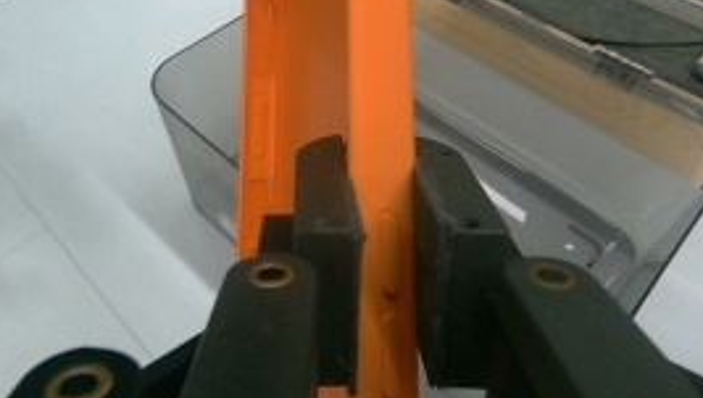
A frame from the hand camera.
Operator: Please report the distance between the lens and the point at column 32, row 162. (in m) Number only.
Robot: 0.363
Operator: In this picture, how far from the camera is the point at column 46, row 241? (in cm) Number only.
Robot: 33.0
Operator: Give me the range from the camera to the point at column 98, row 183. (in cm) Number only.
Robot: 35.6
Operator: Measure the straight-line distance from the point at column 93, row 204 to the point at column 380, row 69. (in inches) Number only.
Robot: 11.8
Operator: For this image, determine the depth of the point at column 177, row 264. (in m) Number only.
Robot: 0.325
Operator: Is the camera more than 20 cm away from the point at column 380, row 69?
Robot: No
